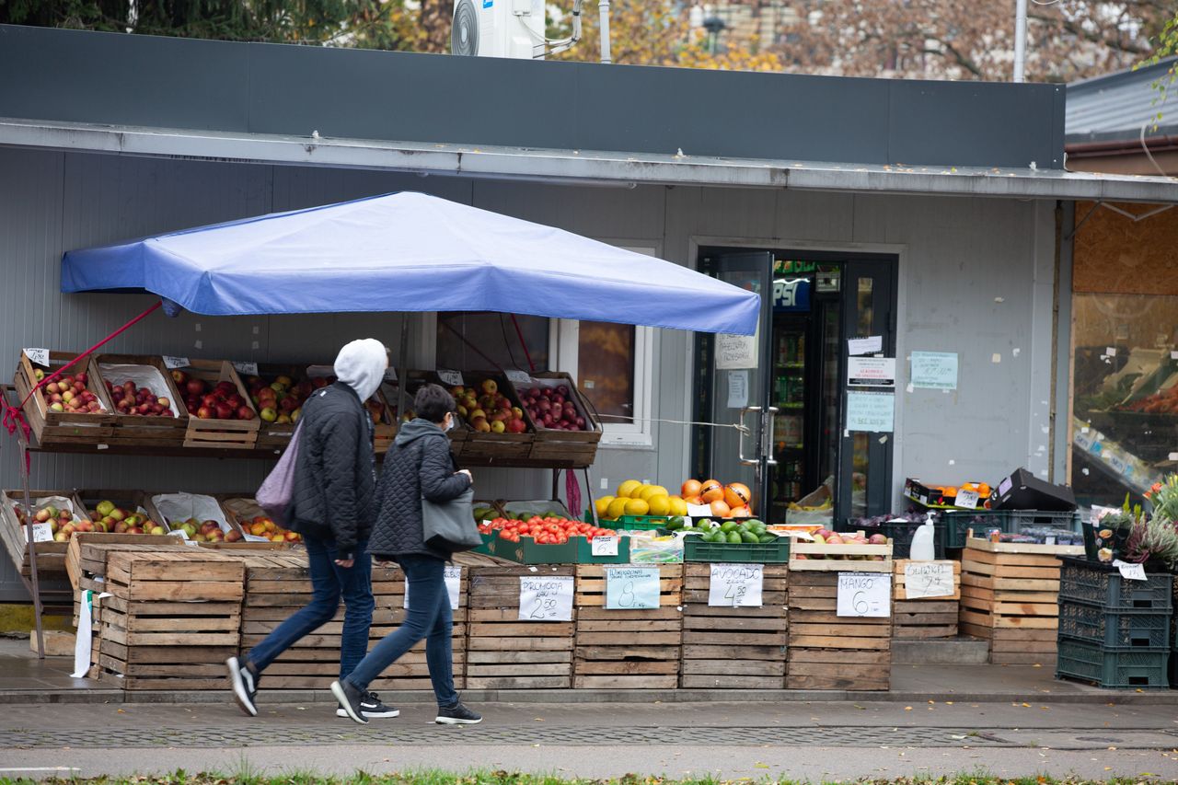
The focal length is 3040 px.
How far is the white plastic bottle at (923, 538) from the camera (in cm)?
2175.0
